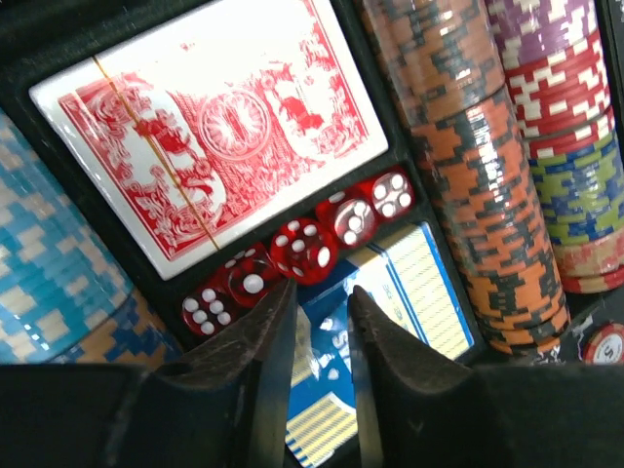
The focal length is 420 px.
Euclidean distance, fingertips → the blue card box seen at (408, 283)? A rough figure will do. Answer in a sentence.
The Euclidean distance from the gripper fingertips to the blue card box seen at (408, 283) is 4 cm.
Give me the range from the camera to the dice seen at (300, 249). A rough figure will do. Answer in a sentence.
Relative to the camera, the dice seen at (300, 249) sits at a depth of 15 cm.
